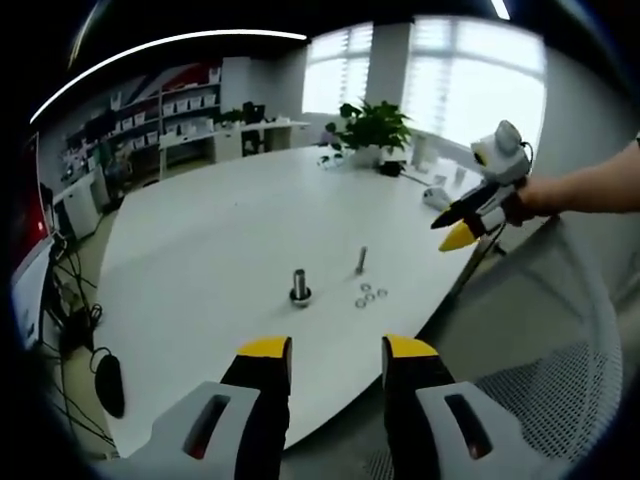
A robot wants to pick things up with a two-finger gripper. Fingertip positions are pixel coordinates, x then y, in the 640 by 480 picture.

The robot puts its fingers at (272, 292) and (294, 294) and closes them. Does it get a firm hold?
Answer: No

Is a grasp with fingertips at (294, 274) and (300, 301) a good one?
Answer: Yes

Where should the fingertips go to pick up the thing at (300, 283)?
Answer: [[287, 286], [311, 287]]

